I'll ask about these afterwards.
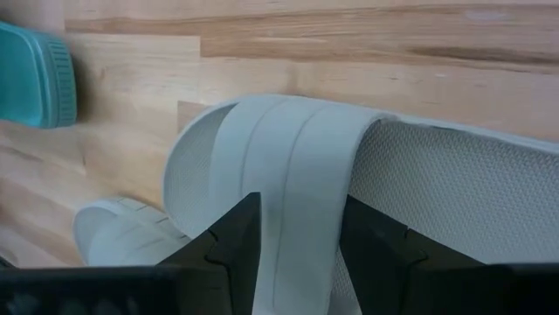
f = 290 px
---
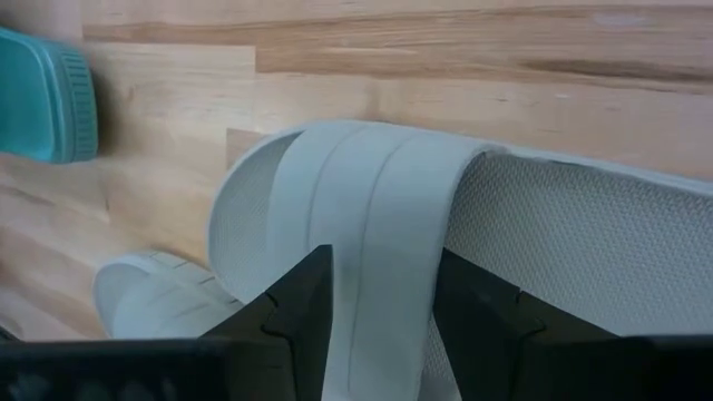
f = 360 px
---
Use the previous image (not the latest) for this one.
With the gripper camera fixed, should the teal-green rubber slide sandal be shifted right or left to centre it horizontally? right
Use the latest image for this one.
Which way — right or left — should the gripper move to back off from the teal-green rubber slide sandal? right
